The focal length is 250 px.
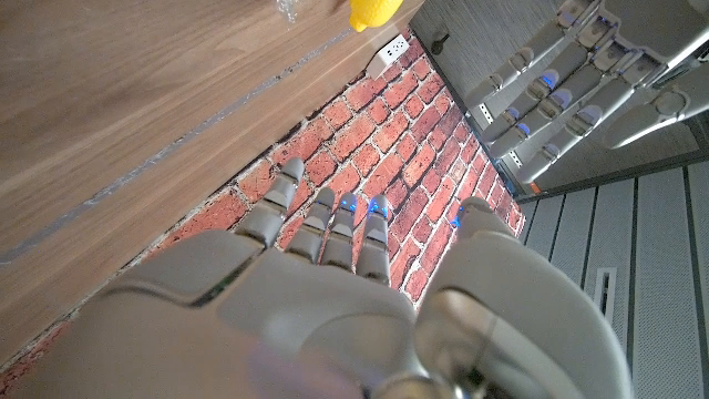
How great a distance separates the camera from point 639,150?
160.3 centimetres

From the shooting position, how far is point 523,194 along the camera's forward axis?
2.208 m

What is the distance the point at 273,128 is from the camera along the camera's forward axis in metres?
0.486

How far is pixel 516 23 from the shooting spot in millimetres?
1541

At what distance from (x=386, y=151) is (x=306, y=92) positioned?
33.6 cm

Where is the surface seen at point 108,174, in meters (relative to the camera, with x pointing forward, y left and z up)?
(0.212, 0.216, 0.027)

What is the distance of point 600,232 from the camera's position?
156.3 cm

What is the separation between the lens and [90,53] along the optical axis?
129mm

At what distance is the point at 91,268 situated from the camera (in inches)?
12.89

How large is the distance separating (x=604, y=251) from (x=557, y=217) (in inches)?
16.05

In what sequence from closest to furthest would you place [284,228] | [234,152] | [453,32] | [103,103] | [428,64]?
[103,103], [234,152], [284,228], [428,64], [453,32]

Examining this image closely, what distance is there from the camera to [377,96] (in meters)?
0.784

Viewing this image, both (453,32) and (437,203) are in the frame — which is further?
(453,32)

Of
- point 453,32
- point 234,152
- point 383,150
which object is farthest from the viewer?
point 453,32

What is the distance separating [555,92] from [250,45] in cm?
26.8

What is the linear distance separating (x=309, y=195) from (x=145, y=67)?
1.462ft

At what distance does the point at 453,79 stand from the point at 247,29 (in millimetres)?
2082

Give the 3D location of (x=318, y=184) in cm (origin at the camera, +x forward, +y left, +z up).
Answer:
(62.0, 10.2, 5.5)

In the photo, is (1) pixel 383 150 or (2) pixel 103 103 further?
(1) pixel 383 150

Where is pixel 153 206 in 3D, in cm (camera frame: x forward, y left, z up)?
(33.0, 27.6, 0.2)

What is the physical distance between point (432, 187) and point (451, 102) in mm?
371

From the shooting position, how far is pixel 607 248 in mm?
1469

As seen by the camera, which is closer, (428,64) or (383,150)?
(383,150)
